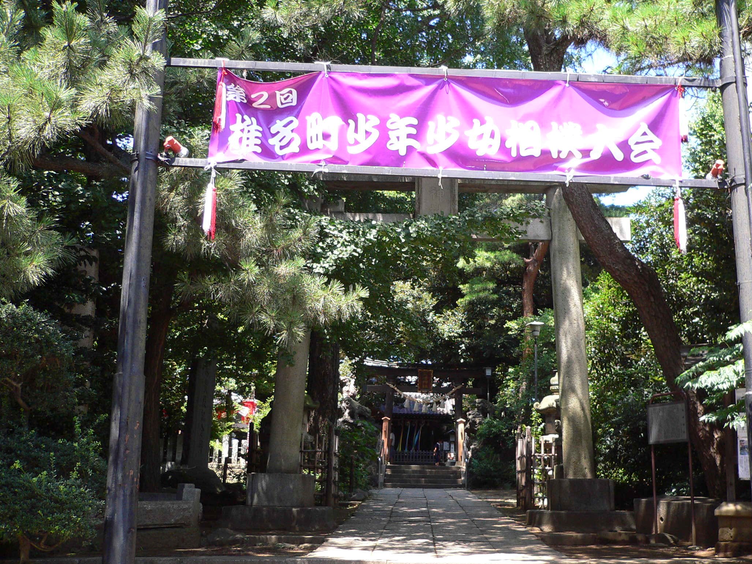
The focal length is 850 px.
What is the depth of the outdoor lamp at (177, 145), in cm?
605.5
